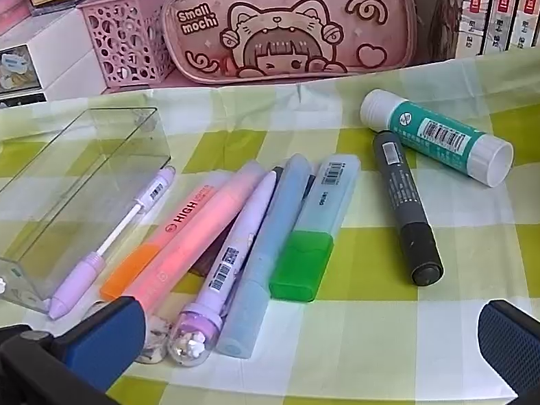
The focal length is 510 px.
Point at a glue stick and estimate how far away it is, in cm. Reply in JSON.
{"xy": [446, 140], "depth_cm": 31.3}
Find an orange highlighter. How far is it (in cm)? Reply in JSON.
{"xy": [134, 264], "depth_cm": 27.4}
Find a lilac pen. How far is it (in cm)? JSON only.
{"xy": [69, 291], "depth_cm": 26.6}
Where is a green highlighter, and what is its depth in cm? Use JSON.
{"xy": [305, 254], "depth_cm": 26.3}
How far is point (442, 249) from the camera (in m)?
0.27
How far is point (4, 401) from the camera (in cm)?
7.4
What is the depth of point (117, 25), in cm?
47.3
